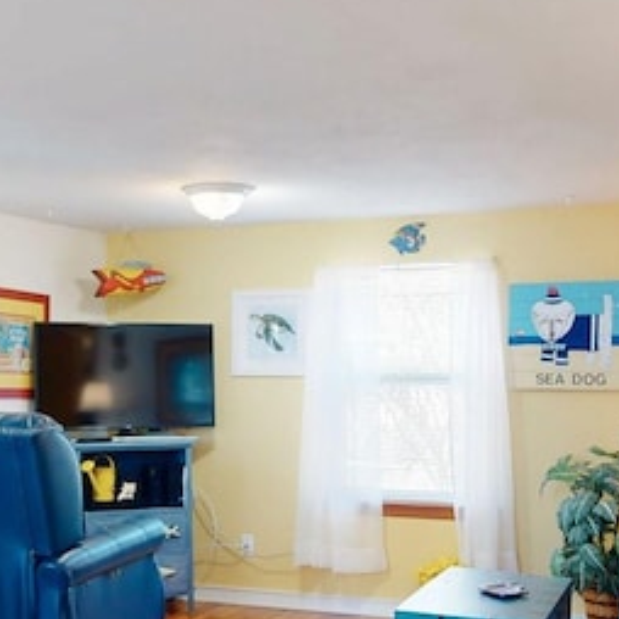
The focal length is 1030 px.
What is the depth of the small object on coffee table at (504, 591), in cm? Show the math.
Endpoints: (480, 590), (528, 590)
Physical size ~ 17.2 cm
Size in pixels = 528 - 480 = 48 px
Depth = focal length * physical size / size in pixels = 1030 * 17.2 / 48 = 369.1 cm
